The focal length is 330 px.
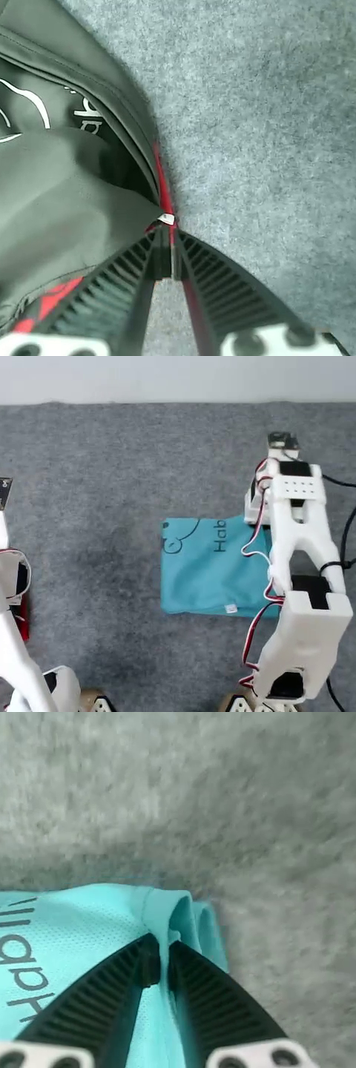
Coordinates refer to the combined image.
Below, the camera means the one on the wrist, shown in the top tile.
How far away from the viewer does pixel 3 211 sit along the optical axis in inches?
6.75

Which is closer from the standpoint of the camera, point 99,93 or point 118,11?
point 99,93

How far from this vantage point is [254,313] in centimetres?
8.4

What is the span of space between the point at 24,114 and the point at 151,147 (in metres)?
0.08

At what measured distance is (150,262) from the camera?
0.11 metres

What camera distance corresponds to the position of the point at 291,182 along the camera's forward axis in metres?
0.23

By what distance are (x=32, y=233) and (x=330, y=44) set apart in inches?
8.29

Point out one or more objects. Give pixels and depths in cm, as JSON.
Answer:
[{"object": "dark grey printed shirt", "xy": [35, 186], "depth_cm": 17.2}]

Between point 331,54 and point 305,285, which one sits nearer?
point 331,54

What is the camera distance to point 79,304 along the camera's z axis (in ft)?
0.29

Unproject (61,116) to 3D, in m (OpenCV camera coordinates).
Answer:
(-0.066, -0.035, 0.193)

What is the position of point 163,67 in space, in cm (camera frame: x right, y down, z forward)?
(-1.0, -7.6, 23.2)

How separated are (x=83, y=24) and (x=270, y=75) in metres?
0.13

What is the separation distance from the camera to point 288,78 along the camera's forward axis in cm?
22.2

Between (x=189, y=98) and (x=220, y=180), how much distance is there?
0.199 ft

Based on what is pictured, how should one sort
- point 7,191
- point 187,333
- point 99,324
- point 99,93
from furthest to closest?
point 187,333
point 99,93
point 7,191
point 99,324

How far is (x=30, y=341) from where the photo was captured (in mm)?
73

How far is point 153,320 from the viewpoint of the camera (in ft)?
0.86
